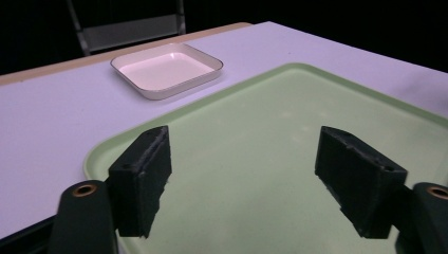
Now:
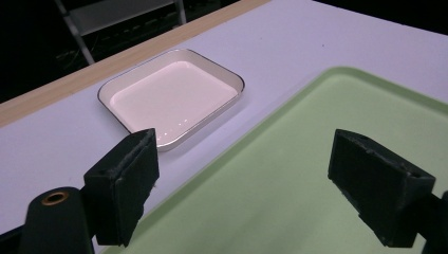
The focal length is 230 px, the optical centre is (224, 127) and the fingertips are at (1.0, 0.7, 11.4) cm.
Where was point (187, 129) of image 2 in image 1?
[176, 84]
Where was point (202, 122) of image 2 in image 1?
[188, 82]
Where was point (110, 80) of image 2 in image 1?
[122, 54]
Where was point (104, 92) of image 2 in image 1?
[116, 62]
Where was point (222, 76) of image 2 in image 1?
[207, 62]
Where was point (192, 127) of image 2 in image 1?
[180, 84]
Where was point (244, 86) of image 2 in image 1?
[222, 65]
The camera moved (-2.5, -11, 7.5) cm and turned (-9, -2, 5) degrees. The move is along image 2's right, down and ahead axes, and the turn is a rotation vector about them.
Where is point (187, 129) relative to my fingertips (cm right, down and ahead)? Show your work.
Match in image 1: (176, 84)
Lens distortion: small
With the camera's turn undone = (176, 84) rotated by (9, 2, -5) degrees = (177, 50)
Parallax in y = 50 − 129 = -79 px
Pixels from centre = 50 − 127 = -77 px
Depth = (focal length × move down − pixels from centre × move ahead) ÷ parallax = (230 × (-11) − (-77) × 7.5) ÷ (-79) = (-2530 − (-577.5)) ÷ (-79) = -1952.5 ÷ (-79) = 24.7 cm
Right of the camera = (x − centre x) × depth ÷ focal length = (187 − 224) × 24.7 ÷ 230 = -4.0 cm
Down from the camera = (y − centre y) × depth ÷ focal length = (129 − 127) × 24.7 ÷ 230 = 0.2 cm
Offset = (right, down, depth) − fingertips = (-4.0, 0.2, 24.7) − (1.0, 0.7, 11.4) = (-5.0, -0.5, 13.3) cm
Between the fingers? no
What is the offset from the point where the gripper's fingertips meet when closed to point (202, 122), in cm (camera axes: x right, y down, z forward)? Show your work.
Match in image 1: (188, 82)
Lens distortion: small
With the camera's turn undone = (188, 82) rotated by (9, 2, -5) degrees = (189, 47)
Parallax in y = 47 − 122 = -75 px
Pixels from centre = 47 − 127 = -80 px
Depth = (focal length × move down − pixels from centre × move ahead) ÷ parallax = (230 × (-11) − (-80) × 7.5) ÷ (-75) = (-2530 − (-600)) ÷ (-75) = -1930 ÷ (-75) = 25.7 cm
Right of the camera = (x − centre x) × depth ÷ focal length = (202 − 224) × 25.7 ÷ 230 = -2.5 cm
Down from the camera = (y − centre y) × depth ÷ focal length = (122 − 127) × 25.7 ÷ 230 = -0.6 cm
Offset = (right, down, depth) − fingertips = (-2.5, -0.6, 25.7) − (1.0, 0.7, 11.4) = (-3.5, -1.3, 14.3) cm
Between the fingers? no
